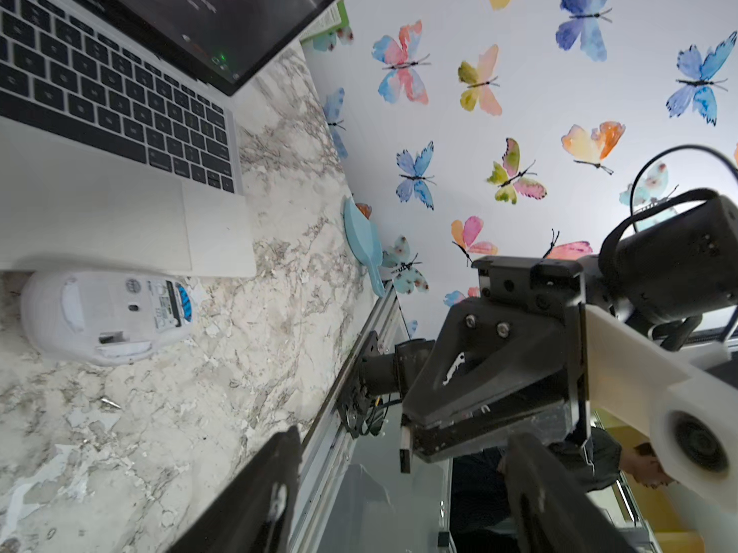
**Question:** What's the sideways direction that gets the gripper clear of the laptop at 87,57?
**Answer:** right

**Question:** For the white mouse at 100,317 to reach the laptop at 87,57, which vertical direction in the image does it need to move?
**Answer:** up

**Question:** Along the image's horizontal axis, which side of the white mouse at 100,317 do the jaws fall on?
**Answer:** right

